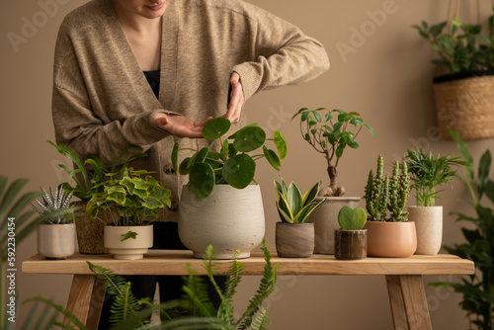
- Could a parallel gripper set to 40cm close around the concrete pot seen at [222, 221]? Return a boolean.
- true
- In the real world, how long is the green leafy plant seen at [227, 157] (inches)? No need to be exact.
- ~11in
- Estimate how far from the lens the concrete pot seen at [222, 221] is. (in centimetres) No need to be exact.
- ~221cm
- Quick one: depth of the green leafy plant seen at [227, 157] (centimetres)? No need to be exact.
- ~225cm
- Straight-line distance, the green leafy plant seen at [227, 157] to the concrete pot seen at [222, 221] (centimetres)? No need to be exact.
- ~17cm
